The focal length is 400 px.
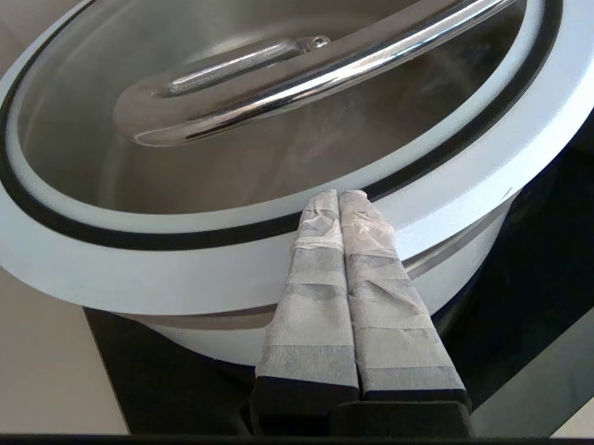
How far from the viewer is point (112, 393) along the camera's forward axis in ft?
0.877

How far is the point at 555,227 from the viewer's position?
263mm

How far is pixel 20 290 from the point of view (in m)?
0.325

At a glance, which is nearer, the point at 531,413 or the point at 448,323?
the point at 531,413

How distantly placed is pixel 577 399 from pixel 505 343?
0.144 ft

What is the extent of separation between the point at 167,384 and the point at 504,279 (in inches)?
8.98

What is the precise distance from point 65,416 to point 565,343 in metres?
0.316

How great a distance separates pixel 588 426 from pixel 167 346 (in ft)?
0.833

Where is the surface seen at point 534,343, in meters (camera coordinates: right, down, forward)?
(0.140, 0.071, 0.232)

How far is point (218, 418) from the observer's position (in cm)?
24.5

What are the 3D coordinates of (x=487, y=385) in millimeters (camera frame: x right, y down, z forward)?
(109, 94, 226)

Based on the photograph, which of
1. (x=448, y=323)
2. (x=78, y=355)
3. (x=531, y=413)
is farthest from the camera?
(x=78, y=355)

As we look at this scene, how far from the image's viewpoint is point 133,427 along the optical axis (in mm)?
253

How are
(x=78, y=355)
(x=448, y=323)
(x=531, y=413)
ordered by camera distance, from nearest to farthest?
(x=531, y=413) < (x=448, y=323) < (x=78, y=355)

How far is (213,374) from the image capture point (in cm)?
25.9

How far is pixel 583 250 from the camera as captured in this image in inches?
9.93

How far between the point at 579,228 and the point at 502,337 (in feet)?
0.305

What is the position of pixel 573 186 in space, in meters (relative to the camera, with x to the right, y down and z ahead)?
(0.192, -0.025, 0.274)

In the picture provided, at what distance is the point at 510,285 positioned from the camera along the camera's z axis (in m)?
0.251

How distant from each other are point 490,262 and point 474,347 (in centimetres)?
5.8

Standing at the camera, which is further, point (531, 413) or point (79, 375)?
point (79, 375)

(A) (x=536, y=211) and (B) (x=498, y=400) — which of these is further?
(A) (x=536, y=211)

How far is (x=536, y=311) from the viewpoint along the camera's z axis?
24.0 cm
